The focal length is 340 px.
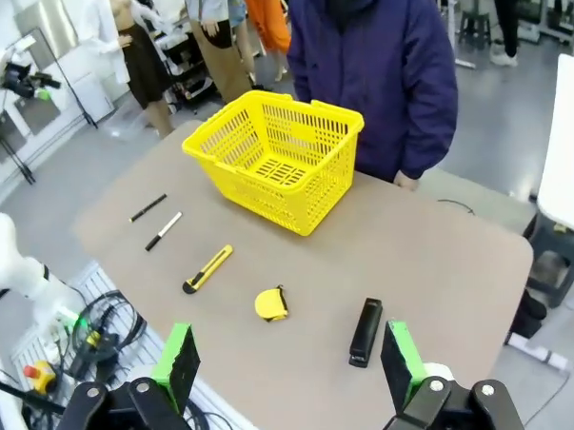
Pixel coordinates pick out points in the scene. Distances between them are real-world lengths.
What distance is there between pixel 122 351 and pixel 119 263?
245 millimetres

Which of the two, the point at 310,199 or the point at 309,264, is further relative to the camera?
the point at 309,264

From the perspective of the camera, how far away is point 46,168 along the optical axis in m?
3.359

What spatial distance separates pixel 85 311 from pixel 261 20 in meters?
2.785

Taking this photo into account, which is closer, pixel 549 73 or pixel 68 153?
pixel 549 73

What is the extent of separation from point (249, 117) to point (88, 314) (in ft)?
2.476

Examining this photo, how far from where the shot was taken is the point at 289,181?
87.5 cm

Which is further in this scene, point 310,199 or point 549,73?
point 549,73

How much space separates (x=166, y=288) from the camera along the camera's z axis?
741 millimetres

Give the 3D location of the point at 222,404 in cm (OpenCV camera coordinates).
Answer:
(-14.2, 41.8, 67.4)

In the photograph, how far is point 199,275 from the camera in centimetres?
73.3

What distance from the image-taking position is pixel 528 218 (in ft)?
5.471

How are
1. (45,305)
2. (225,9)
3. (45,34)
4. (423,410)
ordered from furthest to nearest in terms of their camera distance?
(45,34) → (225,9) → (45,305) → (423,410)

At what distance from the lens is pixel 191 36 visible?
9.466ft

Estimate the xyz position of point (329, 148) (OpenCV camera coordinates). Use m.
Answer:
(0.100, -0.155, 0.796)

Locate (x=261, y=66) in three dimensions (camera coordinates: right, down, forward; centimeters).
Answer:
(-28.3, -166.2, 360.7)

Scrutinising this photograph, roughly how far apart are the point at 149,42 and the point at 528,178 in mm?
2683

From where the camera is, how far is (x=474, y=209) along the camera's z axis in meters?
1.794

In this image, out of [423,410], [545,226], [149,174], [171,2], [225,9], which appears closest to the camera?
[423,410]

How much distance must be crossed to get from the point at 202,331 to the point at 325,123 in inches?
20.49

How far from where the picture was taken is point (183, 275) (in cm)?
75.7

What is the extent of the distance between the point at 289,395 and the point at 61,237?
8.741ft

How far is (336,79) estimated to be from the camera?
0.769 m
